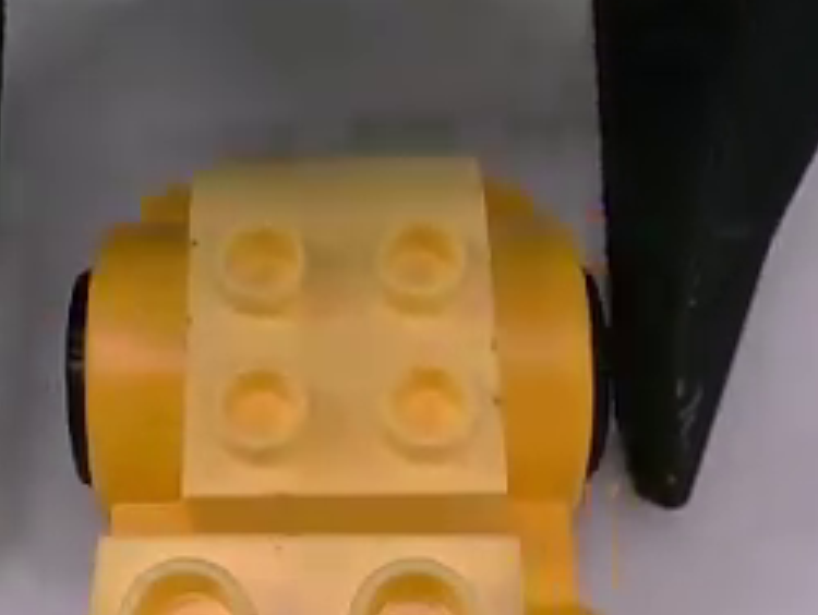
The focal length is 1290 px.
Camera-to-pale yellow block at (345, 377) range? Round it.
Around 5 in.
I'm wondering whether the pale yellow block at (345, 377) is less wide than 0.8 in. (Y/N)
N.
